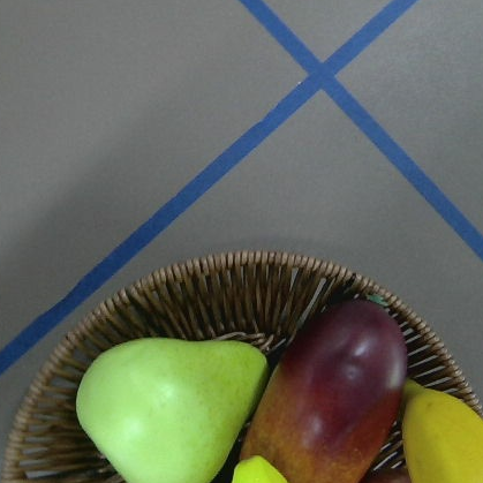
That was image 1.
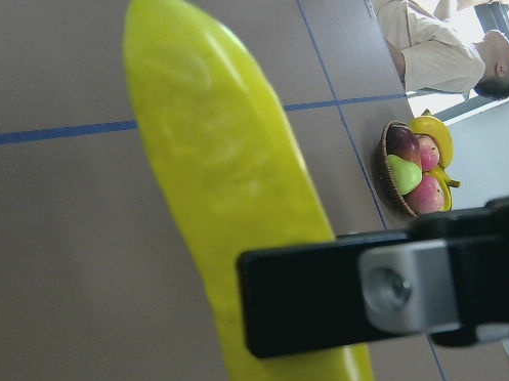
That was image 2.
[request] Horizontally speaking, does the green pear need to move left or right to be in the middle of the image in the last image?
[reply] left
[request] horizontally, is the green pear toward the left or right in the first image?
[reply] left
